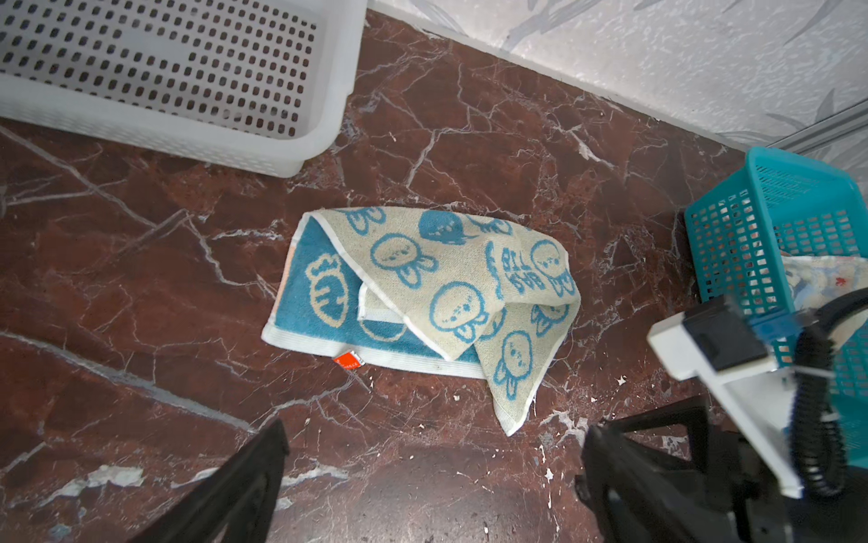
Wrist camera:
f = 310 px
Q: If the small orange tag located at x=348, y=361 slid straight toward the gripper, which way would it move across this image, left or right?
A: right
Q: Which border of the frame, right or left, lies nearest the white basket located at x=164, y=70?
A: left
